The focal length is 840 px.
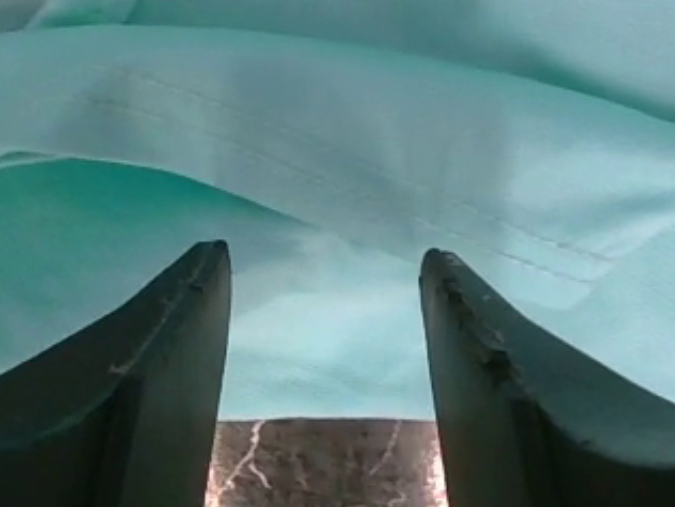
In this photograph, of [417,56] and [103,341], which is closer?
[103,341]

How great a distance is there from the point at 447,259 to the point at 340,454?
10.6cm

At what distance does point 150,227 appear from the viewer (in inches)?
6.37

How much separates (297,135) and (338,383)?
0.084 meters

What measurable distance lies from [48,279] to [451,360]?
3.15 inches

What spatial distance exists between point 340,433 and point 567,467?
0.547 feet

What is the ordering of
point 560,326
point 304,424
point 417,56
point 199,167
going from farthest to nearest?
point 304,424, point 560,326, point 417,56, point 199,167

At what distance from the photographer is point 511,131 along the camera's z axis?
0.153 m

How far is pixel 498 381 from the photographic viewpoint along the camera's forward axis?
0.090m

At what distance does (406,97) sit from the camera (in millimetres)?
150

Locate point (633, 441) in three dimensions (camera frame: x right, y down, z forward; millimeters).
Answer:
(24, 15, 69)

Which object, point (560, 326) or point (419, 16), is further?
point (560, 326)

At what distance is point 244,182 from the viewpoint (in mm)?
149

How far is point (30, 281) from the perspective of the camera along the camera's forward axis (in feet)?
0.517

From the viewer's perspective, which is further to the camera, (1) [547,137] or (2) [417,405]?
(2) [417,405]

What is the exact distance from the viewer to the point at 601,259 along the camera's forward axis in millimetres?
164

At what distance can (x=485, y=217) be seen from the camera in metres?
0.156

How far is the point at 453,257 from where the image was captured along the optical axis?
0.474ft

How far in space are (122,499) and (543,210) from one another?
101mm

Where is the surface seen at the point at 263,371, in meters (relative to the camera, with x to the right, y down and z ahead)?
(-0.018, 0.028, 0.208)

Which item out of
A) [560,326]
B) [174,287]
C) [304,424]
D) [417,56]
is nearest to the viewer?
[174,287]

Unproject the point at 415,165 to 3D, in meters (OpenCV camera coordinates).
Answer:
(0.014, -0.016, 0.152)
